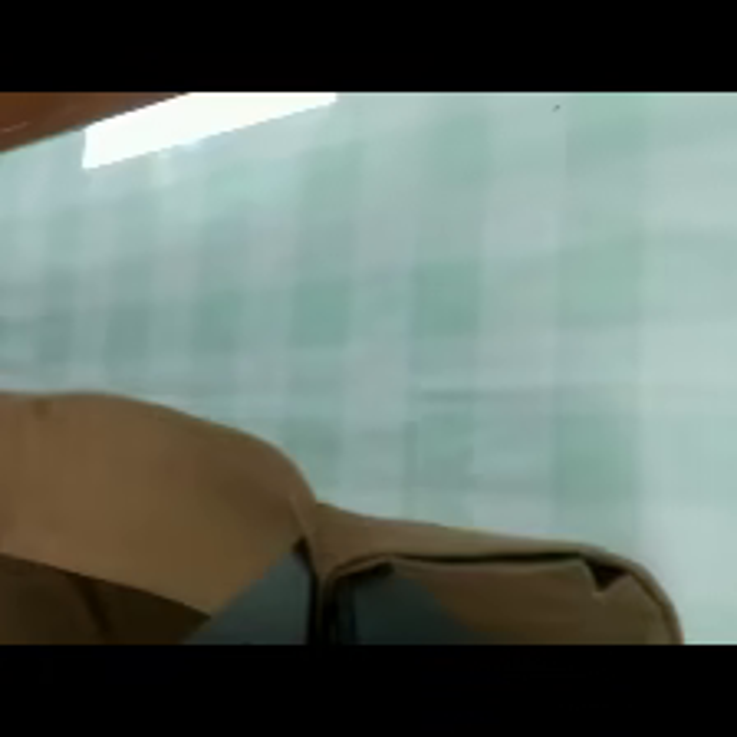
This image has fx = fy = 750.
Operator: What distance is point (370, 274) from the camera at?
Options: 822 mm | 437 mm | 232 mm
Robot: 437 mm
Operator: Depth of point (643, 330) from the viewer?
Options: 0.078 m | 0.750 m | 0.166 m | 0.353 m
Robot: 0.353 m
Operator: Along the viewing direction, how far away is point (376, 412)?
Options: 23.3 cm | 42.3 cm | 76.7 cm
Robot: 42.3 cm
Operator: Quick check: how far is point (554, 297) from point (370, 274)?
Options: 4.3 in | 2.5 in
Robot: 4.3 in
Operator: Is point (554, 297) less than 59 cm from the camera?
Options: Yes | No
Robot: Yes
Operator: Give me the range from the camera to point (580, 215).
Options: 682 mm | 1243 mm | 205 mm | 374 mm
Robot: 374 mm
